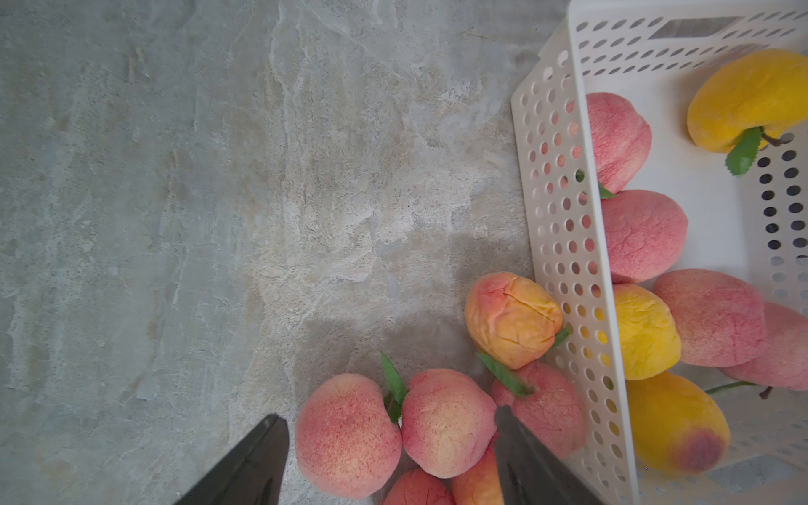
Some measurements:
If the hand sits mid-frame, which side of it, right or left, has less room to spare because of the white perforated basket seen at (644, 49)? right
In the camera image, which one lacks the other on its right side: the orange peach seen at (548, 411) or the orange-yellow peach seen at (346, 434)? the orange peach
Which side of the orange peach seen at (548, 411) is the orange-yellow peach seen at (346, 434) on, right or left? left
